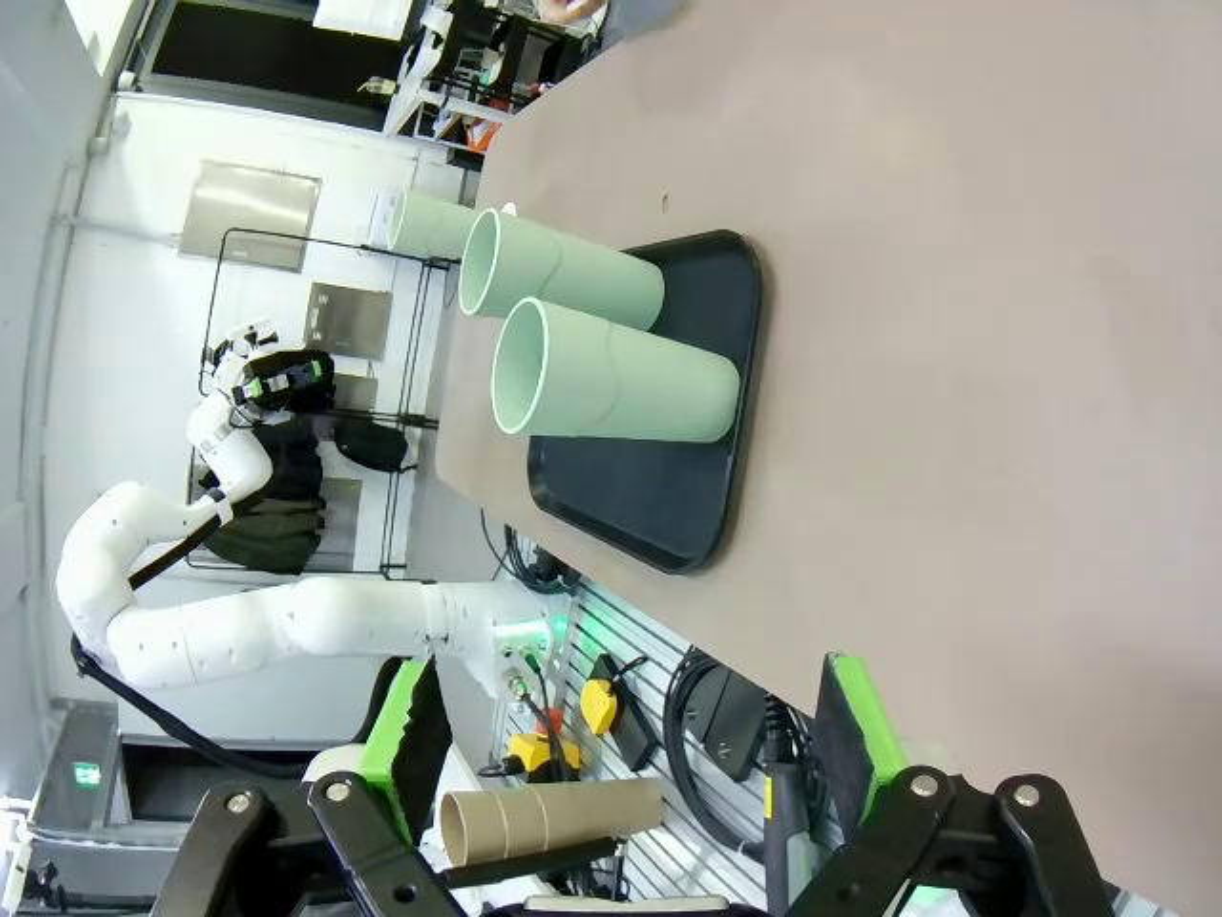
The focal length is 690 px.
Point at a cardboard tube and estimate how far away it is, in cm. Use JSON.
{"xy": [516, 258], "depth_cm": 49.5}
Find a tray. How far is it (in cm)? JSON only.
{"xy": [646, 497], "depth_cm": 57.7}
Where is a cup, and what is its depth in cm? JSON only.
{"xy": [430, 228], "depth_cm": 86.7}
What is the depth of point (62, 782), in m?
3.13
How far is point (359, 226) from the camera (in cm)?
389.4
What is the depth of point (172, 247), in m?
3.45
